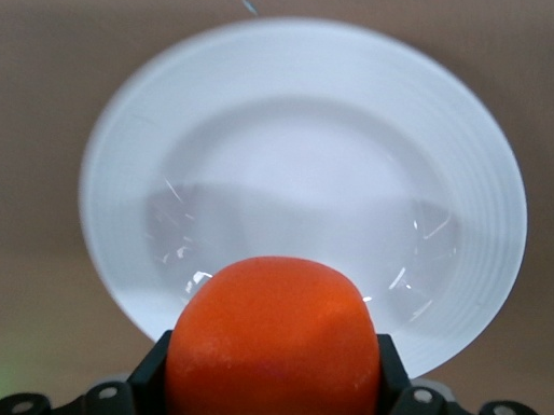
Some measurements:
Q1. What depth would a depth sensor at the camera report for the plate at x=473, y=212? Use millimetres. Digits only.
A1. 192

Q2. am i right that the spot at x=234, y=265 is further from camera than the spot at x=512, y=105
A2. No.

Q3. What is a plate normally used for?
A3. Serving or holding food

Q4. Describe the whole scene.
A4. A round, bright orange object sits between the black fingers of a gripper at the bottom of the view. Behind it is a shiny white plate with a wide rim on a plain brown surface, with light reflecting off the plate.

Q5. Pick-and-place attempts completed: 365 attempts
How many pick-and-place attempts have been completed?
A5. 365 attempts

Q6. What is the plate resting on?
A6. A brown surface

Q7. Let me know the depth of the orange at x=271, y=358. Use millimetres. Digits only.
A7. 119

